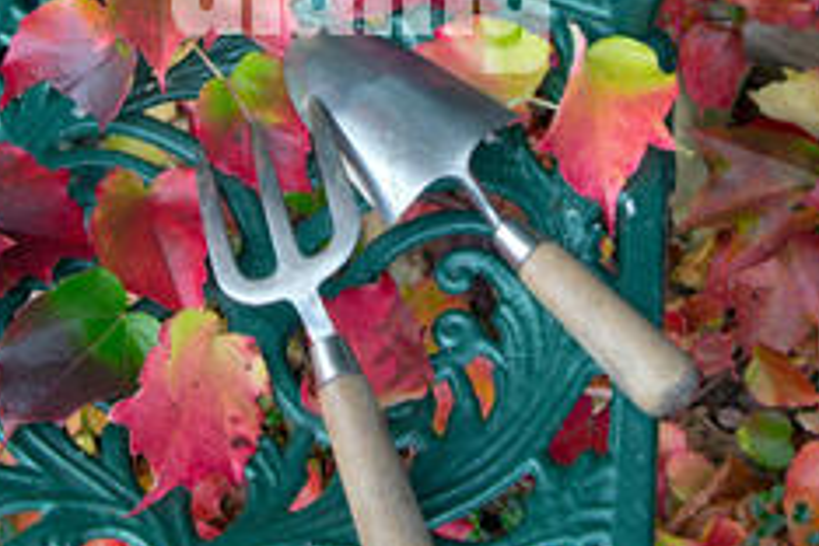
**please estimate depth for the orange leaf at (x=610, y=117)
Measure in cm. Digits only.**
127.1

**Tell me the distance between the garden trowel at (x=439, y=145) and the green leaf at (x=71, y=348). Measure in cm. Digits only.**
21.6

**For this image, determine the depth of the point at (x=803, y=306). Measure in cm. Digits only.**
160.1

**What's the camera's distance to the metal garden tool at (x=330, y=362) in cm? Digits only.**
113.8

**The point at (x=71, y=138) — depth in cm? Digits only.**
131.8

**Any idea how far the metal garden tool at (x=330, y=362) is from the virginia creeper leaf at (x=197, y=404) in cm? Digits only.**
9.4

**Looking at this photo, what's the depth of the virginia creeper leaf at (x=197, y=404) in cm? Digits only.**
119.5

